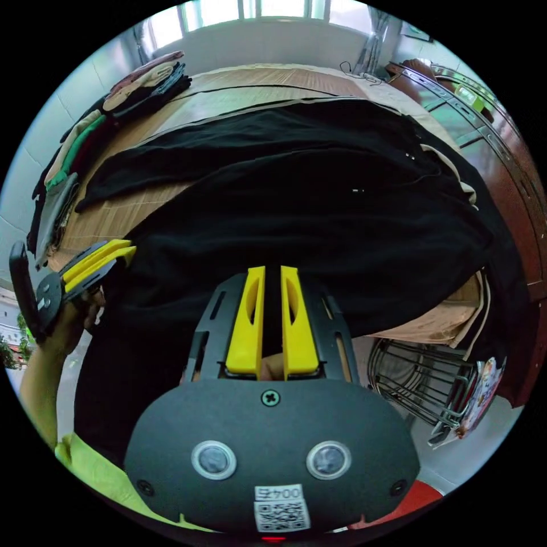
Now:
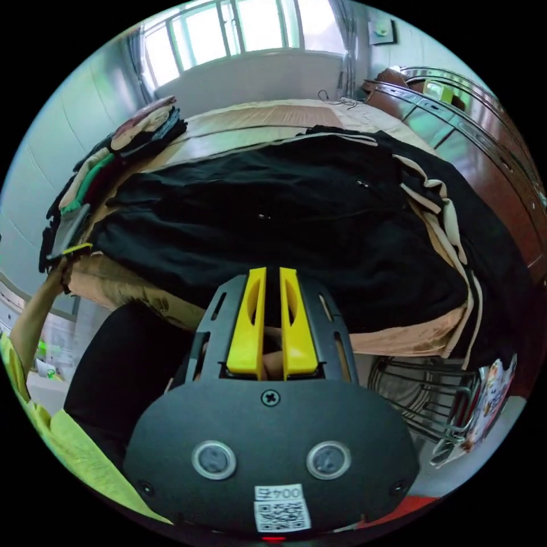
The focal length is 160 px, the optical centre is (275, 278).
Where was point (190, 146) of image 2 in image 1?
[196, 103]
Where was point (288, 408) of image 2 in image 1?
on the gripper
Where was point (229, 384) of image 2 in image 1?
on the gripper
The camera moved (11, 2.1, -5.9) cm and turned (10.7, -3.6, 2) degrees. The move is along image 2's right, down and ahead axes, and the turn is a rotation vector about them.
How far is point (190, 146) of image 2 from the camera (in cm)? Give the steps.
Match in image 1: (196, 103)
Lens distortion: too large to triangulate
Estimated depth ≈ 67.3 cm
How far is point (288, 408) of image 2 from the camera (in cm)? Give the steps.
Match in image 1: it moves with the camera, so can't triangulate
Estimated depth ≈ 4.3 cm
